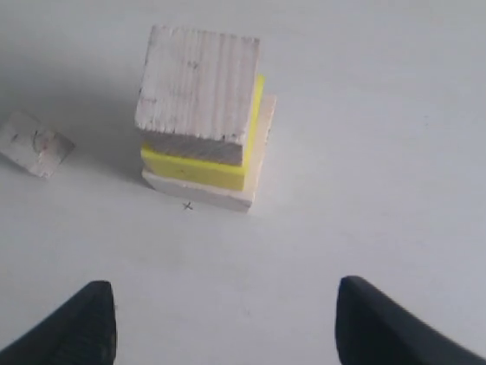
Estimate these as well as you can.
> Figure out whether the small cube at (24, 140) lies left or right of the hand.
left
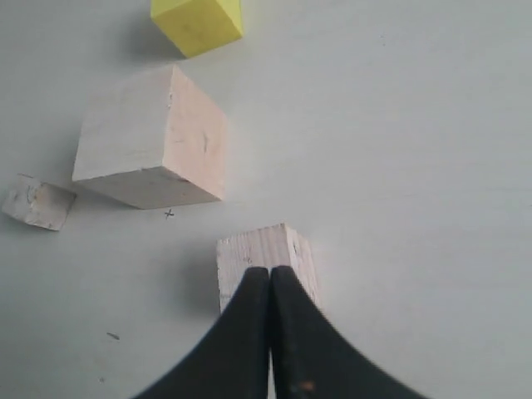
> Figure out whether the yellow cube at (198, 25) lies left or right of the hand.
left
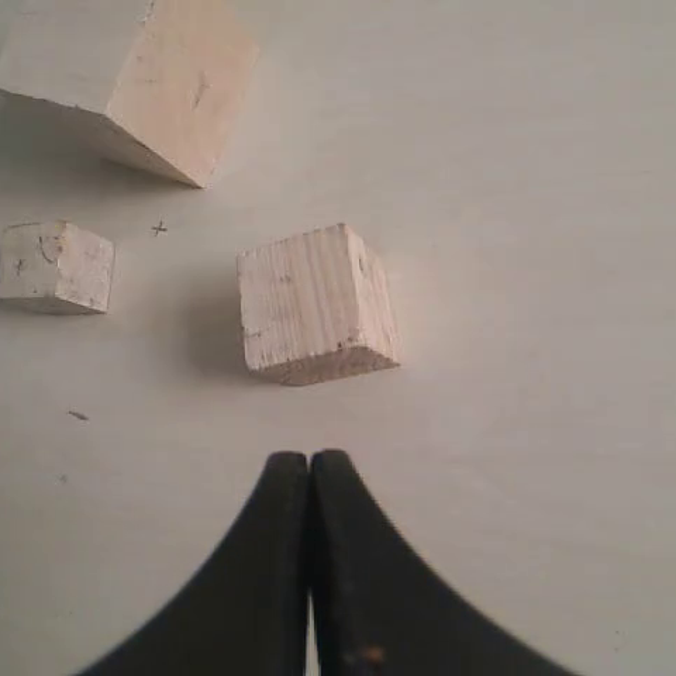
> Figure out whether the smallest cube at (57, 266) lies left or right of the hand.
left
